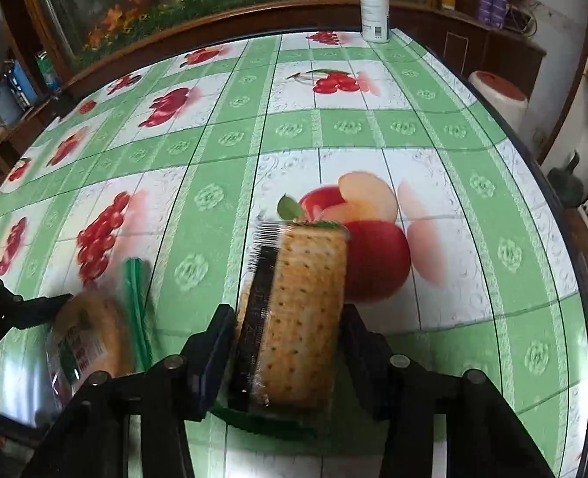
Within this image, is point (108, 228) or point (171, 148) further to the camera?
point (171, 148)

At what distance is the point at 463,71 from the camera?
2.830 ft

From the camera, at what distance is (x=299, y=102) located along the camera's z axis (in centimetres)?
23.7

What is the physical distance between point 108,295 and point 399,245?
0.189 metres

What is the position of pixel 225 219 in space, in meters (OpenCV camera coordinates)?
(-0.044, -0.012, 0.169)

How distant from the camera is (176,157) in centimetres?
21.4

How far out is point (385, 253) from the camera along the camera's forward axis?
0.144m

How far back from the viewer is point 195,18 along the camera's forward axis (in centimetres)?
78.8

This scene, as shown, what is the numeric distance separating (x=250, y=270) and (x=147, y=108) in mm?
307

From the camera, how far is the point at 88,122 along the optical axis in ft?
1.062

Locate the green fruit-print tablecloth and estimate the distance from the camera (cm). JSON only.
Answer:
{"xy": [376, 129], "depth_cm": 20.3}

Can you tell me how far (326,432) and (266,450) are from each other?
3.0cm

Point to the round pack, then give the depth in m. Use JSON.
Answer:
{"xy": [93, 333], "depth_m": 0.115}

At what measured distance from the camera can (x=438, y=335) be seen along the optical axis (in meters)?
0.116

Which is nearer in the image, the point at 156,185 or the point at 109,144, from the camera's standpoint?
the point at 156,185

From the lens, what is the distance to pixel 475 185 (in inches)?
6.35

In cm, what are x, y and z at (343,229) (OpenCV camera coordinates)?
(2.5, -0.5, 13.2)

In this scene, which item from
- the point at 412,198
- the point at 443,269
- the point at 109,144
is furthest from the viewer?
the point at 109,144

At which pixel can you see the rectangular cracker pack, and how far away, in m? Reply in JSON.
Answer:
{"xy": [302, 312], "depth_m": 0.112}

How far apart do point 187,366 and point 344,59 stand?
36.8cm
